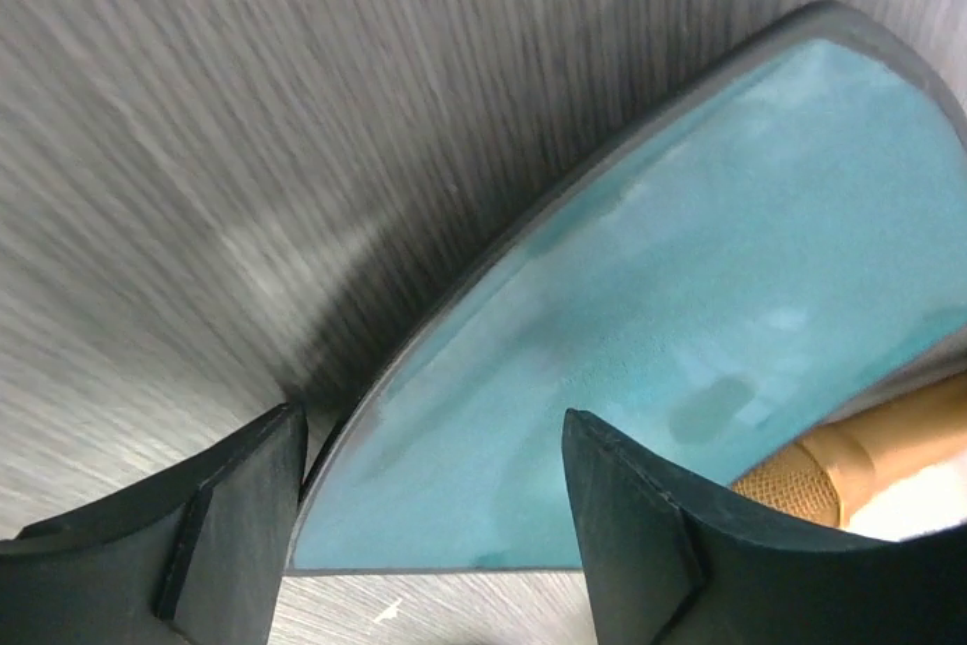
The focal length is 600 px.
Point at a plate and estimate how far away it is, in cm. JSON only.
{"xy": [688, 279], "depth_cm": 14.2}
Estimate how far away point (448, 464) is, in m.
0.160
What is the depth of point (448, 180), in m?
0.116
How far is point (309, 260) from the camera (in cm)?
11.9
